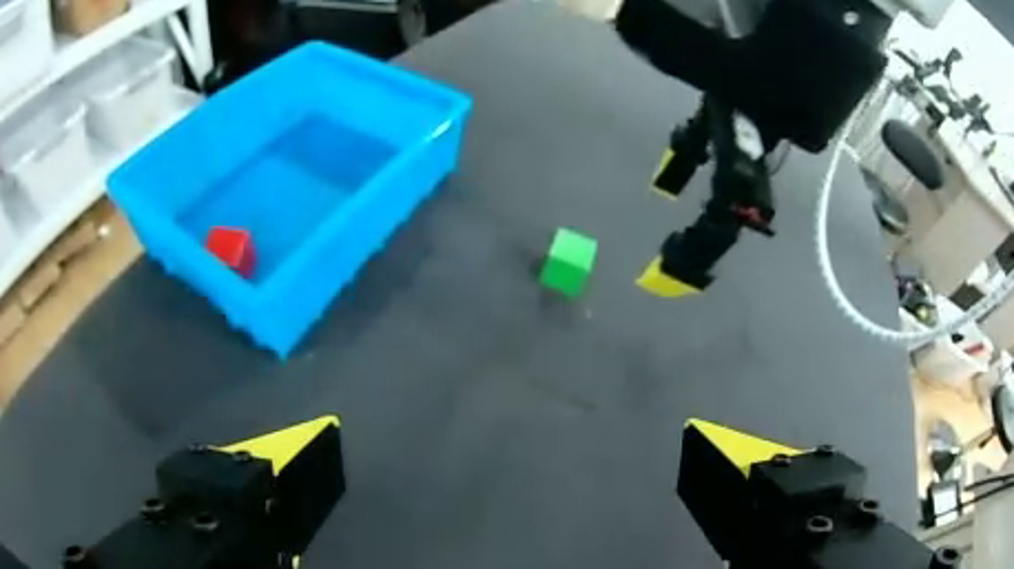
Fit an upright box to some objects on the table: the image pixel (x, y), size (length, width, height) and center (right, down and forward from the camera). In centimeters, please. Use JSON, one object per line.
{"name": "green cube", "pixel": [567, 266], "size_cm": [3.3, 3.2, 2.9], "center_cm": [4.4, -1.3, 33.1]}

